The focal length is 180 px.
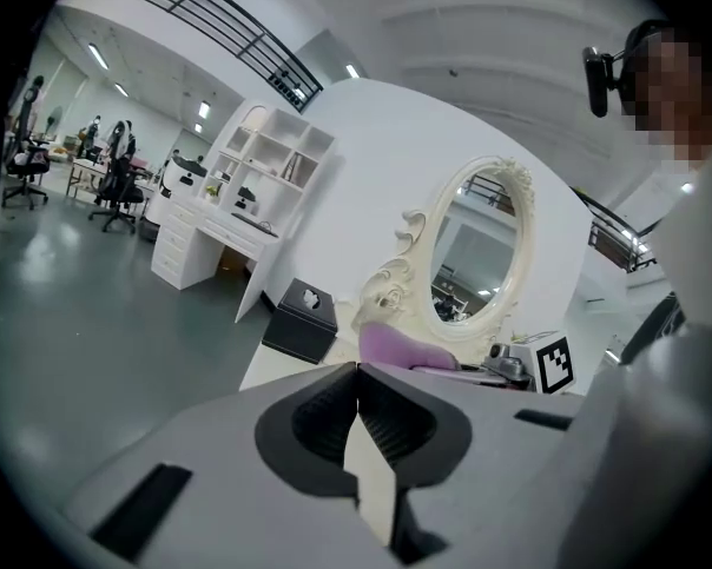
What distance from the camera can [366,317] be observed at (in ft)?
1.208

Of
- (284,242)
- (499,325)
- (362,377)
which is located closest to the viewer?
(362,377)

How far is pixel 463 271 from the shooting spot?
300.8 cm

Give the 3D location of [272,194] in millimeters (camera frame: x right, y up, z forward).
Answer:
(-1161, 1248, 2177)

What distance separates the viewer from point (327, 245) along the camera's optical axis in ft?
5.243

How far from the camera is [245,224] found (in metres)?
1.436

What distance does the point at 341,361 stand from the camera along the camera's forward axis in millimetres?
362

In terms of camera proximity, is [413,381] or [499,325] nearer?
[413,381]

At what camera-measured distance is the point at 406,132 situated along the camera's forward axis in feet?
4.441

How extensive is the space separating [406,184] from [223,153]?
1729mm

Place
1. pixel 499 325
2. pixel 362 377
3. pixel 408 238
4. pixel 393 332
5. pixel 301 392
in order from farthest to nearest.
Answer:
pixel 499 325, pixel 408 238, pixel 393 332, pixel 362 377, pixel 301 392

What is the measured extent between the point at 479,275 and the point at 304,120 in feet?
11.440

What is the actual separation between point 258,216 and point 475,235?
367.4 cm

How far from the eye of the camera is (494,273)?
277.8cm

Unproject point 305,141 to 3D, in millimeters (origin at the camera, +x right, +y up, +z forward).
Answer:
(-482, 1377, 1392)

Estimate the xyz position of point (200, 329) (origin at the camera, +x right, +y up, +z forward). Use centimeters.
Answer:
(-113.7, -34.2, 104.6)

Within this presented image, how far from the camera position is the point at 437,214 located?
427mm

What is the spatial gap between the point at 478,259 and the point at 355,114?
3.036 metres

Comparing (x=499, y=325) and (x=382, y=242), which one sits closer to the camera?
(x=499, y=325)

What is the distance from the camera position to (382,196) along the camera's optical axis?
1408mm

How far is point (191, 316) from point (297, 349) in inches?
54.02

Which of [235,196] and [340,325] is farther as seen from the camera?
[235,196]

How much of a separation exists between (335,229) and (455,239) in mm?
2548
